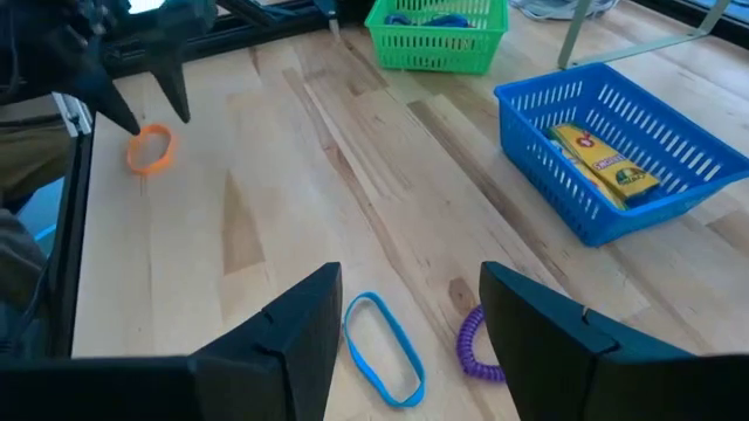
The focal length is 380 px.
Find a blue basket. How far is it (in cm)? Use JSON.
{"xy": [583, 95], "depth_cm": 34.8}
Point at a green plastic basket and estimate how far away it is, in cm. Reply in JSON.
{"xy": [414, 47], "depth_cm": 42.4}
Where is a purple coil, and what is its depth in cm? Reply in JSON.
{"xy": [480, 370], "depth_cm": 21.9}
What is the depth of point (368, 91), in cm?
42.7
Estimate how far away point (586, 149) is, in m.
0.32
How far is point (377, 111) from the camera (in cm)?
40.1
